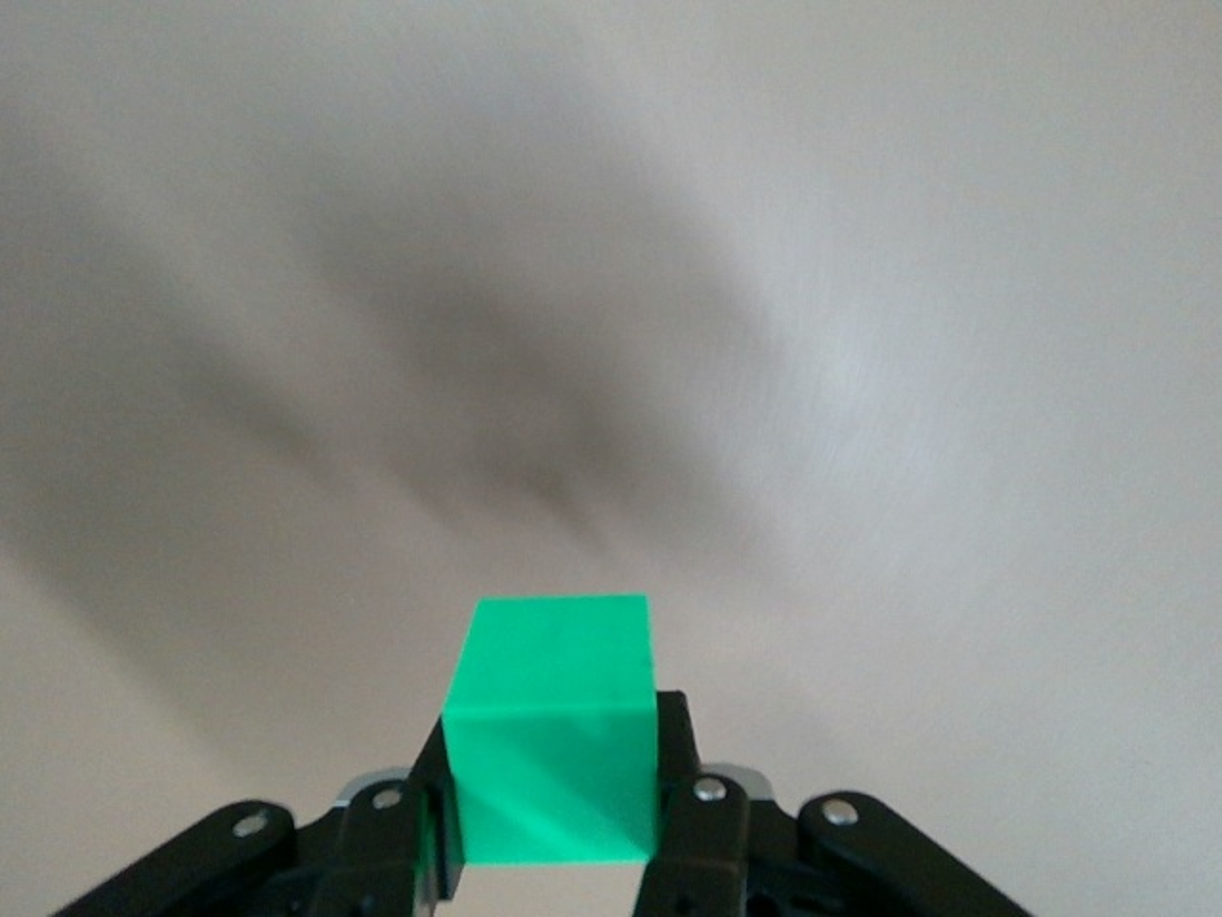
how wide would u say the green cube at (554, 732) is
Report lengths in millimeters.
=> 36
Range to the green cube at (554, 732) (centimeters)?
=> 12.4
